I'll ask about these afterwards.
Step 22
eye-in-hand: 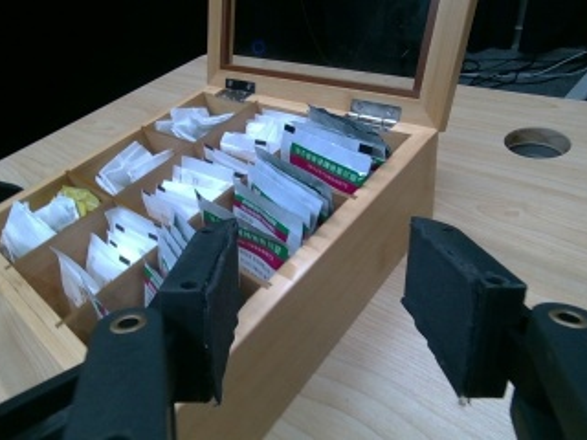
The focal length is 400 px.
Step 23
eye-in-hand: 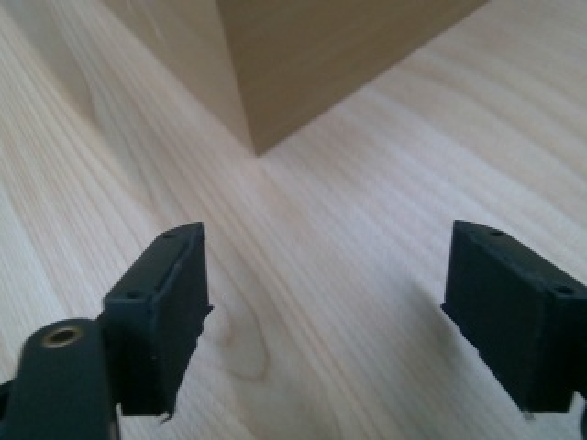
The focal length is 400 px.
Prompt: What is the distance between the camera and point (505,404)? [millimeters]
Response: The depth of point (505,404) is 100 mm.

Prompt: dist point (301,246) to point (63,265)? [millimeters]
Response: A string stretched from point (301,246) to point (63,265) would measure 77 mm.

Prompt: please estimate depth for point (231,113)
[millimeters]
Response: Point (231,113) sits 133 mm from the camera.

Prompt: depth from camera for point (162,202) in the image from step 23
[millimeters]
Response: The depth at point (162,202) in the image from step 23 is 136 mm.

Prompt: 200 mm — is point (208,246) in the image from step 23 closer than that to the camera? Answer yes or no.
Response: yes

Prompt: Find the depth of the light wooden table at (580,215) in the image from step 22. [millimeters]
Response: The depth at the light wooden table at (580,215) in the image from step 22 is 273 mm.

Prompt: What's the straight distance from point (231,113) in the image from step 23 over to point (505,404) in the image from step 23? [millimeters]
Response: The segment joining point (231,113) in the image from step 23 and point (505,404) in the image from step 23 has a length of 116 mm.

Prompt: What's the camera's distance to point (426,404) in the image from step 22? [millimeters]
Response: The camera is separated from point (426,404) in the image from step 22 by 199 mm.

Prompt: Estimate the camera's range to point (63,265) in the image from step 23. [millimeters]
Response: The distance between the camera and point (63,265) in the image from step 23 comes out to 128 mm.

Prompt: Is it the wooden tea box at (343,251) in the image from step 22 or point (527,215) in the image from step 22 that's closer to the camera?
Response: In the depth comparison of the wooden tea box at (343,251) in the image from step 22 and point (527,215) in the image from step 22, the closer one is the wooden tea box at (343,251) in the image from step 22.

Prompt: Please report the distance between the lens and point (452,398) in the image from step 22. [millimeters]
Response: The z-distance from the camera to point (452,398) in the image from step 22 is 198 mm.

